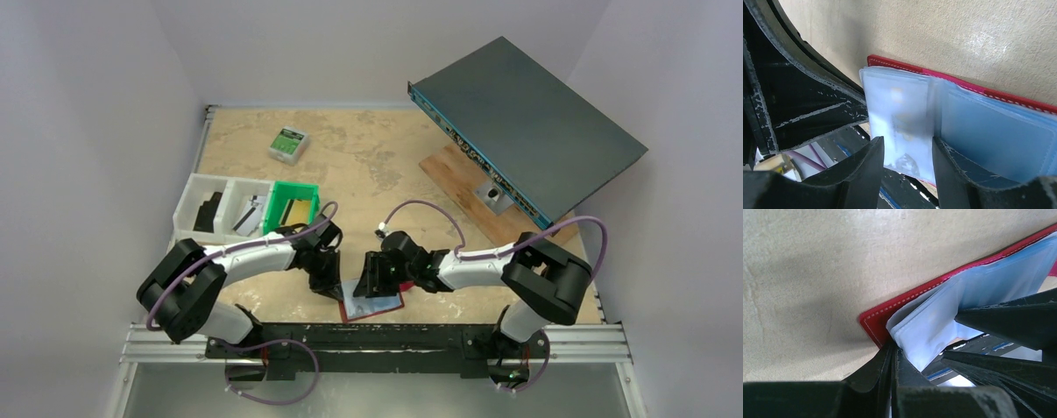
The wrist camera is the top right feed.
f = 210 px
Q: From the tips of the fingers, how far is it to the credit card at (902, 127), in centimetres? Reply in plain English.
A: Measured at the fingertips, my distance to the credit card at (902, 127) is 1.3 cm.
